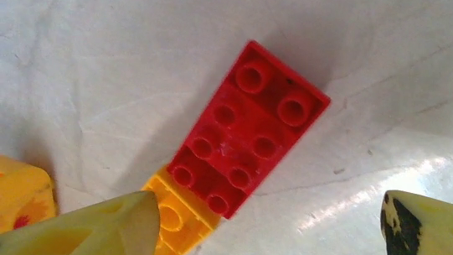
Tell me the sideways offset of the orange brick at column 177, row 226 relative to the end effector. No need to be exact.
That's 37 mm left.
Report the distance the orange brick at column 177, row 226 lies ahead of the fingertips along the gripper's heading. No need to be exact.
Roughly 25 mm ahead of the tips.
Robot, how far are your fingertips from the red brick at column 247, row 129? No need to be exact.
26 mm away.
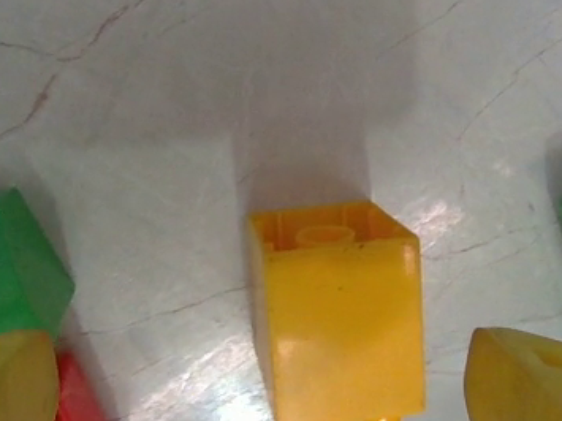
Tell me the sideways offset of the orange brick relative to the end effector. No need to be exact.
That's 16 mm right.
Report the distance the orange brick lies ahead of the fingertips along the gripper's heading. No need to be exact.
Roughly 26 mm ahead of the tips.
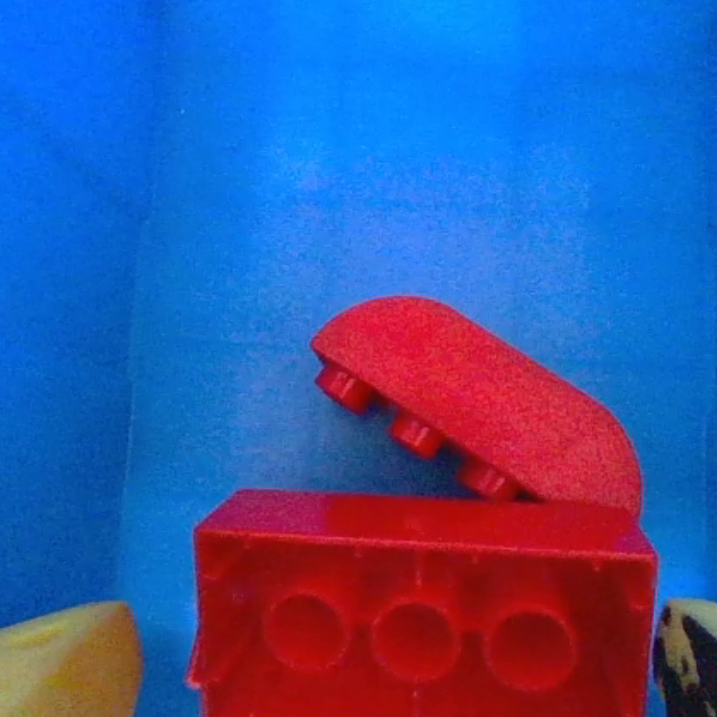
Tell me the sideways offset of the red brick at column 420, row 630 relative to the end effector. No need to be exact.
That's 3 mm right.
